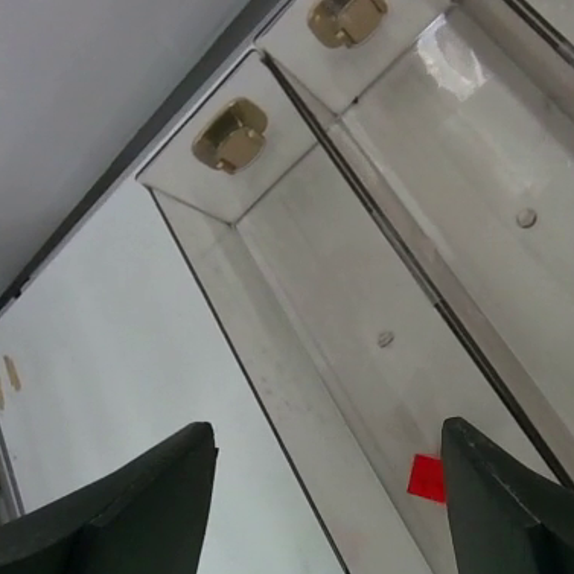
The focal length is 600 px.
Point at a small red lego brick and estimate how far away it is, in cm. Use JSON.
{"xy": [425, 475], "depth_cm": 23.4}
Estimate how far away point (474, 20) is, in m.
0.271
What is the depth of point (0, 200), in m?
0.444
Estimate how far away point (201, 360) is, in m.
0.322
